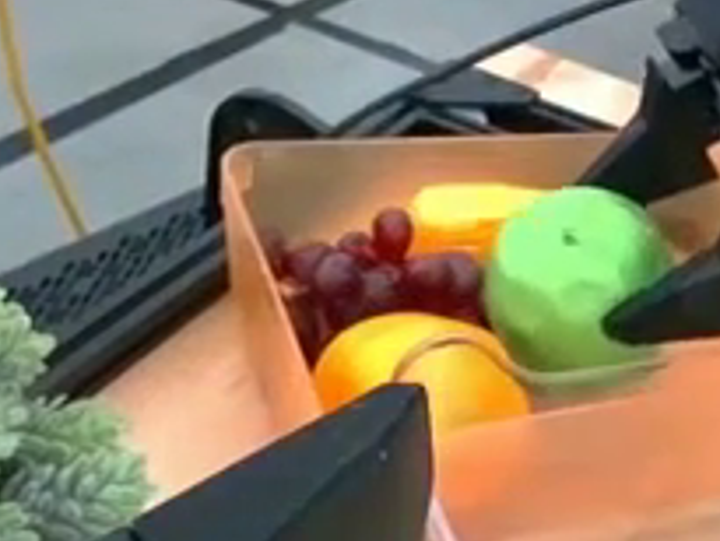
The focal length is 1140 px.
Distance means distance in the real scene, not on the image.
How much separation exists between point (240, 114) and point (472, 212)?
15.4cm

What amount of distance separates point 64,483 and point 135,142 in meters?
1.970

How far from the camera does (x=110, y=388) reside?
1.553ft

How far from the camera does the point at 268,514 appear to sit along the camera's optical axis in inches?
3.20

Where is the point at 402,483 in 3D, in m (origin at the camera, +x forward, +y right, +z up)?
(0.101, 0.004, -0.018)

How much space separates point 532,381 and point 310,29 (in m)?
2.361

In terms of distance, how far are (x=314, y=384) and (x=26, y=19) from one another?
2.324m

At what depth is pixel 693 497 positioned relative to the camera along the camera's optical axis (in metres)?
0.433

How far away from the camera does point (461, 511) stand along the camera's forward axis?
396 millimetres

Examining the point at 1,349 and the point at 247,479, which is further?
the point at 1,349

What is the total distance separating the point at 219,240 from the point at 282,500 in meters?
0.445

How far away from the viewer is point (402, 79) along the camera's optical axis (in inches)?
99.79

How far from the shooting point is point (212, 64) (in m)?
2.485

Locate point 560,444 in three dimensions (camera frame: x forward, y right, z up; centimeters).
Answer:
(39.3, 6.9, -6.0)

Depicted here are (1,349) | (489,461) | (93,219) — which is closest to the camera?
(1,349)

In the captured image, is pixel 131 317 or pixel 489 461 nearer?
pixel 489 461

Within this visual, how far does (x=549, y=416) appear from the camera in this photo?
0.384 meters

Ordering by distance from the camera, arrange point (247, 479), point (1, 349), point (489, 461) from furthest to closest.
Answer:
1. point (489, 461)
2. point (1, 349)
3. point (247, 479)

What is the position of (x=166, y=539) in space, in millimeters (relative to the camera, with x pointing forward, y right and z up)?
(79, -12, -17)

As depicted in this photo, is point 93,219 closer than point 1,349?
No

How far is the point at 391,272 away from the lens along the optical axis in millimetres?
457

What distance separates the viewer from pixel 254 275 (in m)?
0.454

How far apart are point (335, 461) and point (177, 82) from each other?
2382 mm
